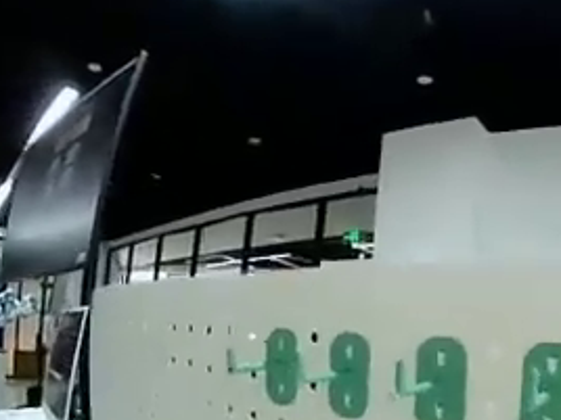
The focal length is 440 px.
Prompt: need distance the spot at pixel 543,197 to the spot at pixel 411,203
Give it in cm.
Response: They're about 87.8 cm apart.

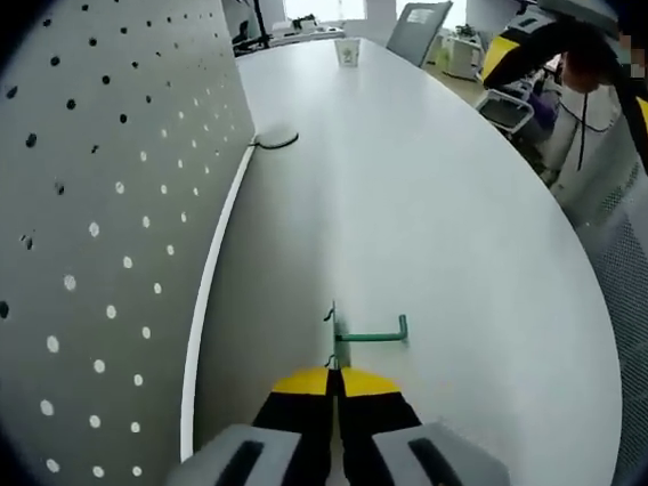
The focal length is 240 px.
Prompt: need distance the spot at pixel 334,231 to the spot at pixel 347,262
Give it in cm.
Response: They're about 3.0 cm apart.

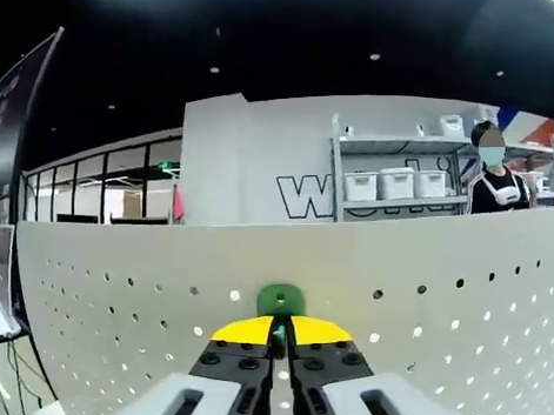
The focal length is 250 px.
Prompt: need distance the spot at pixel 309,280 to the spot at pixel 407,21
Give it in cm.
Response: They're about 245.0 cm apart.

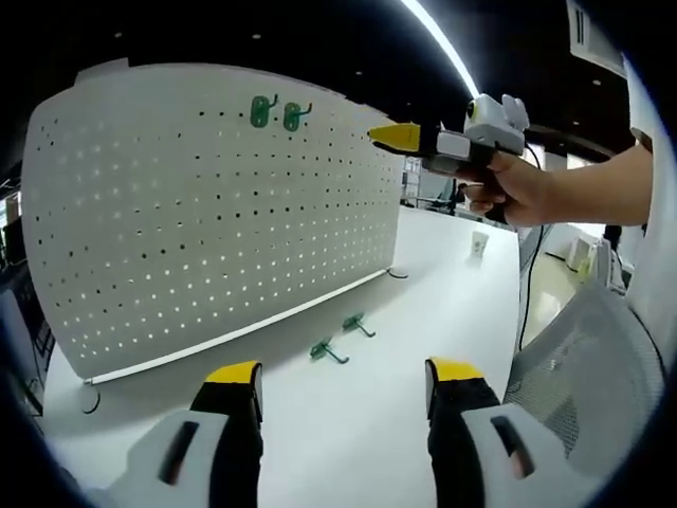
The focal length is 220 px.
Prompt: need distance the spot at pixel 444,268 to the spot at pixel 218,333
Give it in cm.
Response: They're about 60.1 cm apart.

